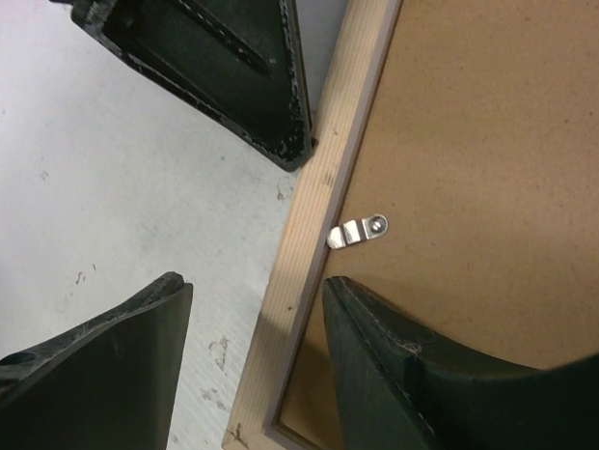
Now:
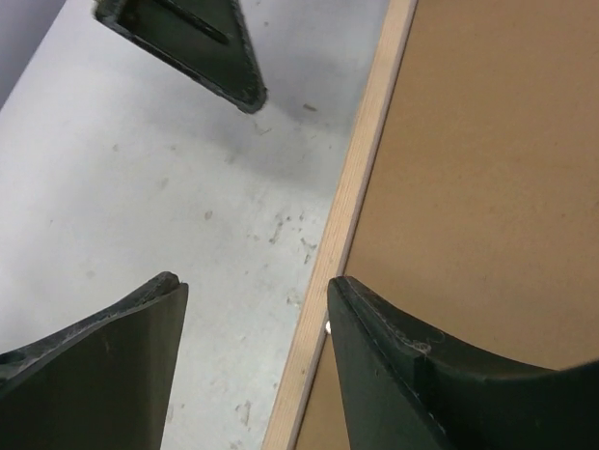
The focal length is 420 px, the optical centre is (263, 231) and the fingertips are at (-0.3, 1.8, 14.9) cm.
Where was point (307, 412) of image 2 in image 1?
[294, 371]
